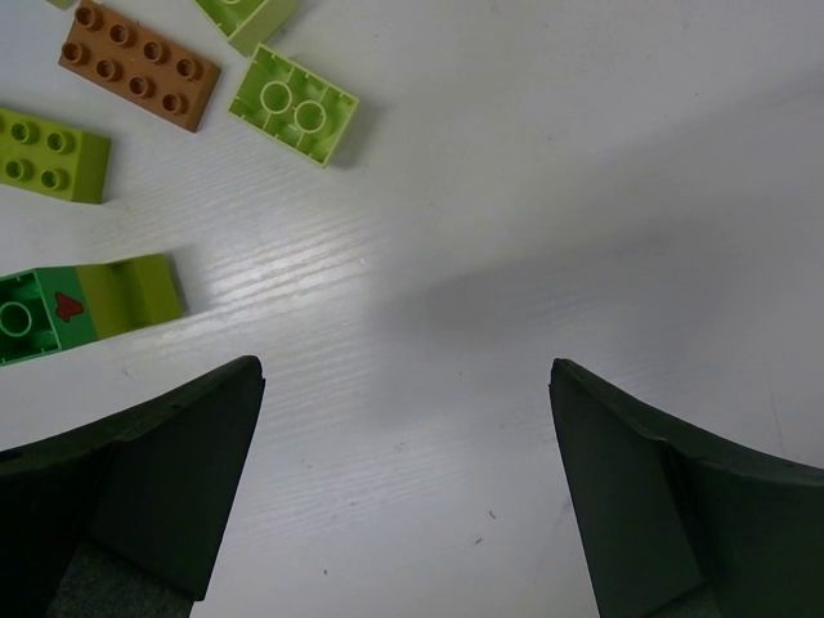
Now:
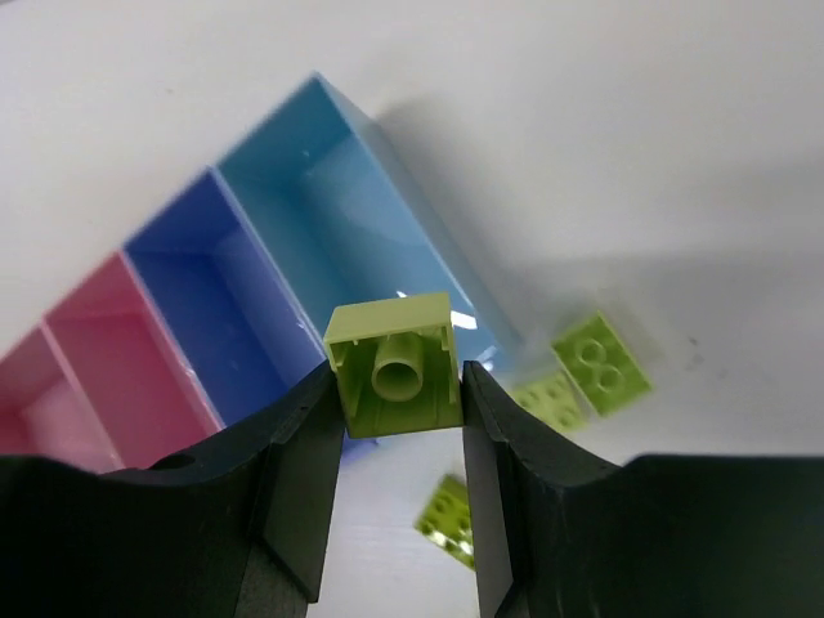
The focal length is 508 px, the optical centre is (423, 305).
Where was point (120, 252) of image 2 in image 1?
out of view
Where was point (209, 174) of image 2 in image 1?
out of view
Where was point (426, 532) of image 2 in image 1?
out of view
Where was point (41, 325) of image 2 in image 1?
out of view
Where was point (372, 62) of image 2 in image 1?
out of view
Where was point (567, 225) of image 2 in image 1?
out of view
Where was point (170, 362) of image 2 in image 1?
out of view
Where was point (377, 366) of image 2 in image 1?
moved
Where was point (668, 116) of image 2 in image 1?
out of view
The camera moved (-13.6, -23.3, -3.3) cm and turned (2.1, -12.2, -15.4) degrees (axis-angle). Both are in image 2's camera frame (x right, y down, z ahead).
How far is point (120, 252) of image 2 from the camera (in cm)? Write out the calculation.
In image 1: out of view, so can't triangulate
Depth ≈ 27.8 cm
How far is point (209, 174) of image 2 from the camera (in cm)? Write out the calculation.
In image 1: out of view, so can't triangulate
Depth ≈ 26.4 cm
